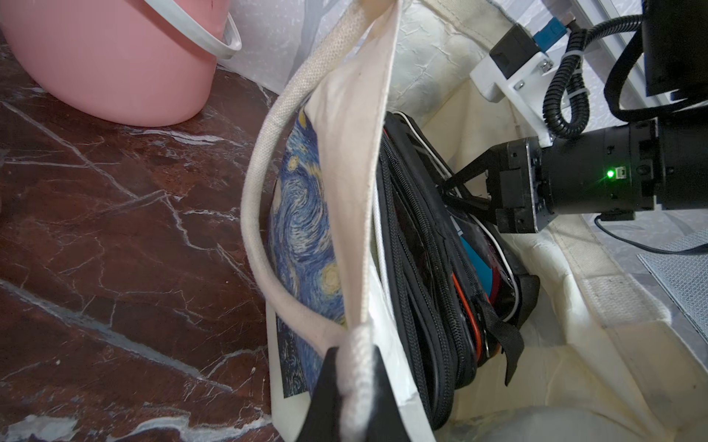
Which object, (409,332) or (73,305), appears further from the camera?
(73,305)

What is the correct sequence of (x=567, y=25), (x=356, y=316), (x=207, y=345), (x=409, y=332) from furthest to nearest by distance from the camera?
1. (x=207, y=345)
2. (x=567, y=25)
3. (x=409, y=332)
4. (x=356, y=316)

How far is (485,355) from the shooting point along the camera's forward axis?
17.7 cm

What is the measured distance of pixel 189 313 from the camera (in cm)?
22.6

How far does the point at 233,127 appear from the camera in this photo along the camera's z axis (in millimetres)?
371

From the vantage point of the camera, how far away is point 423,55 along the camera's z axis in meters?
0.243

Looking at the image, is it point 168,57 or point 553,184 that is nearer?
point 553,184

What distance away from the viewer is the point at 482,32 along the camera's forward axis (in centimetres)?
23.2

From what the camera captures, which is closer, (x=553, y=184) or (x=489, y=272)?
(x=553, y=184)

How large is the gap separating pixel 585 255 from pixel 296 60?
504mm

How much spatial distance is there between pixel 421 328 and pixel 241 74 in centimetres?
49.4

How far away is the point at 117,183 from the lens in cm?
24.9

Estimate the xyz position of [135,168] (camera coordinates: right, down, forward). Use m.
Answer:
(-0.233, -0.051, 0.266)

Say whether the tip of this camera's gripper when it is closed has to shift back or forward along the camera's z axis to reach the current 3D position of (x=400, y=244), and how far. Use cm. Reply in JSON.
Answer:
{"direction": "forward", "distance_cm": 7.4}

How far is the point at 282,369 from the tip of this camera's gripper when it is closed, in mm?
160

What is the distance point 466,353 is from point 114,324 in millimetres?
264

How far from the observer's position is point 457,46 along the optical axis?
239 mm

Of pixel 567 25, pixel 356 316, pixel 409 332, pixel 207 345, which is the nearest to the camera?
pixel 356 316

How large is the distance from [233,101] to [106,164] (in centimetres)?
20.1

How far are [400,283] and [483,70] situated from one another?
18.6 centimetres

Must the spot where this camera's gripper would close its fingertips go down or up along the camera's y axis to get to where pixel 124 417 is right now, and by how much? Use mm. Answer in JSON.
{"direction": "down", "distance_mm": 81}

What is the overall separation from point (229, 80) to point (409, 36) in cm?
33.3

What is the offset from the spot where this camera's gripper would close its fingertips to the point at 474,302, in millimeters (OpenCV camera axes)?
(90, 7, 87)

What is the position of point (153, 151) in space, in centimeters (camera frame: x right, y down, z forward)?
(-23.0, -7.3, 28.6)

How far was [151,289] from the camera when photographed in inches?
8.66

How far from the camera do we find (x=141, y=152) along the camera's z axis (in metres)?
0.278

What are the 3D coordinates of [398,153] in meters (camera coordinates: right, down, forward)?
(0.041, -0.055, 0.220)
